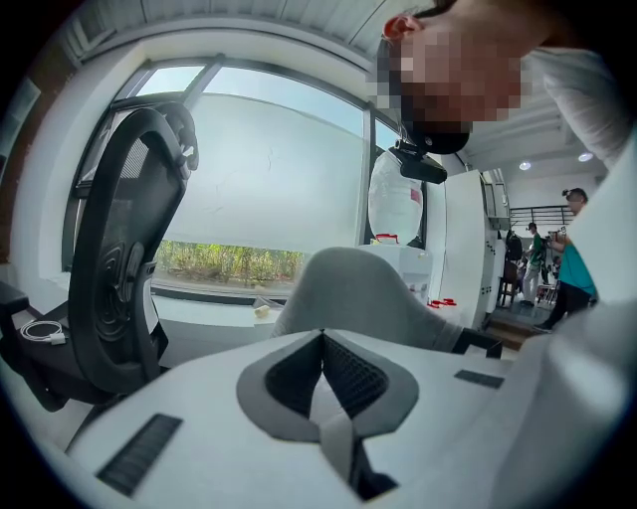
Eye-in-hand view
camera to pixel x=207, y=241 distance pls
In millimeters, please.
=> 851 mm.
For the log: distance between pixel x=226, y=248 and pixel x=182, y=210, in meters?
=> They're about 0.402 m apart.
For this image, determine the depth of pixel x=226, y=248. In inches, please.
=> 36.1 in or so.
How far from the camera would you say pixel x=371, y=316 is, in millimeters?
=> Roughly 334 mm from the viewpoint.
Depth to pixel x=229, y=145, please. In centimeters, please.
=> I'd estimate 84.8 cm.
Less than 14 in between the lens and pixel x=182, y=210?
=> no
